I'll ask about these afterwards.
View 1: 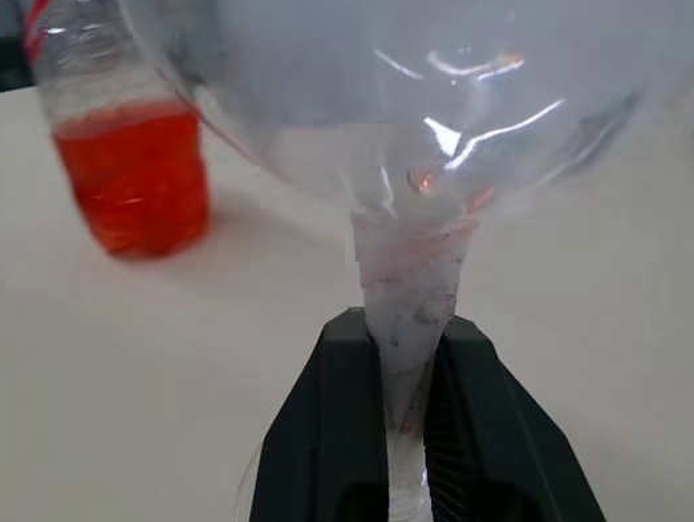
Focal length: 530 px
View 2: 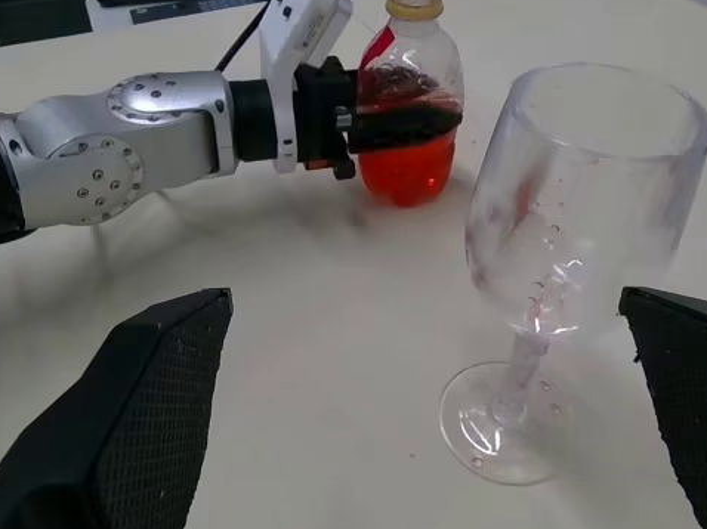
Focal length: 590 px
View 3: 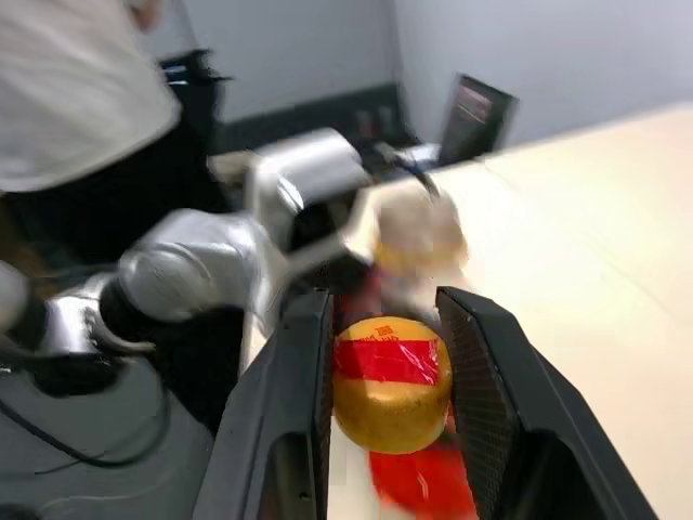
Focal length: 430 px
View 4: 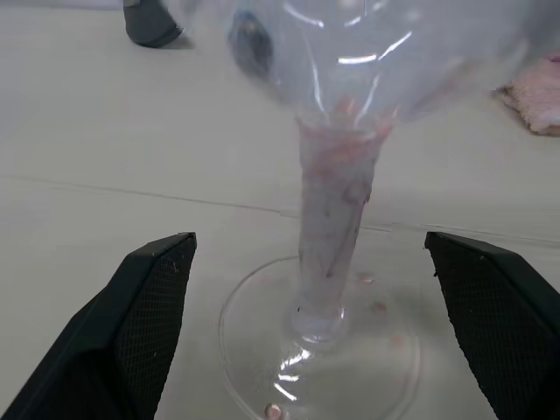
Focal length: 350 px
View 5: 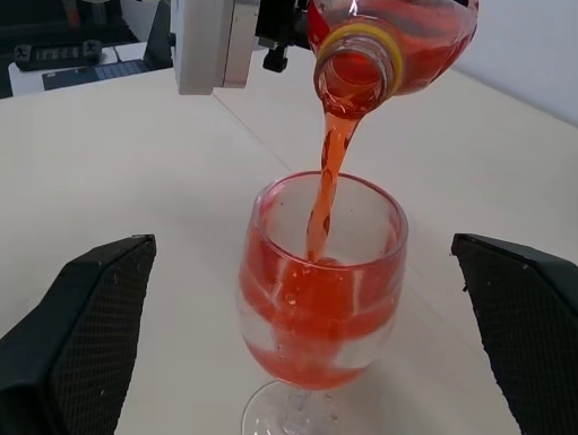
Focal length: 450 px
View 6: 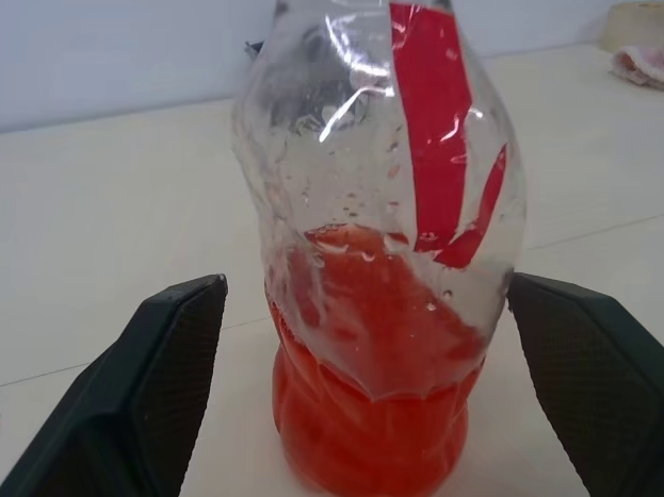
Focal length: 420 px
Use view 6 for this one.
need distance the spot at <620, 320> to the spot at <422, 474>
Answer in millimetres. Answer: ~71 mm
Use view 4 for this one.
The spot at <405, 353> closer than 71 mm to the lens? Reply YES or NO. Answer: NO
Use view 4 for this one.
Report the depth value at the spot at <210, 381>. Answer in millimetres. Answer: ~114 mm
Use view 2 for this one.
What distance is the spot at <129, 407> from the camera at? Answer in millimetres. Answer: ~65 mm
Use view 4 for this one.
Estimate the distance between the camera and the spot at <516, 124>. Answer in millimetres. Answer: ~254 mm
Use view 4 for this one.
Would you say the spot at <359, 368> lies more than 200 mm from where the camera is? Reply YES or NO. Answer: NO
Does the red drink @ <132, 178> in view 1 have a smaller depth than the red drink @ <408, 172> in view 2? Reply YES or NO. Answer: YES
